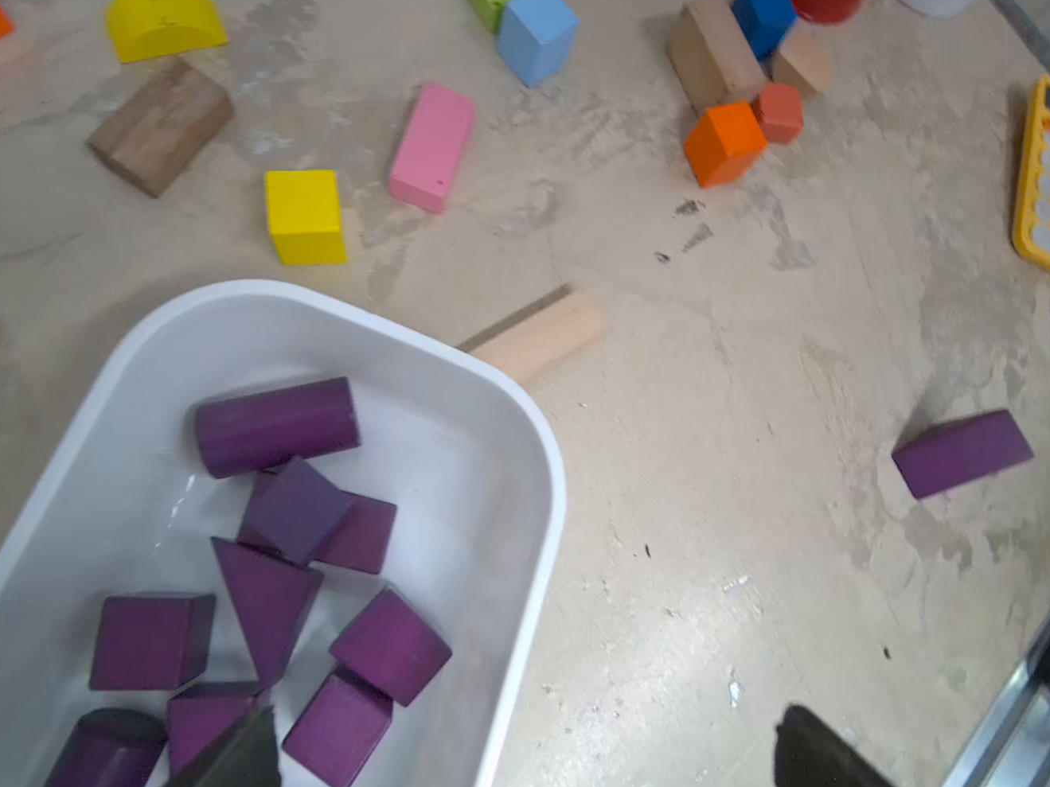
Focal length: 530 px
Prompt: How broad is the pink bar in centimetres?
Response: Just about 2.9 centimetres.

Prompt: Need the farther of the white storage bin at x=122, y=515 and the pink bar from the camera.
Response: The pink bar lies farther out.

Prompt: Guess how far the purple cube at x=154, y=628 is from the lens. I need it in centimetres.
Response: 19.1 centimetres.

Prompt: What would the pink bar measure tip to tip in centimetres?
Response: About 6.1 centimetres, I think.

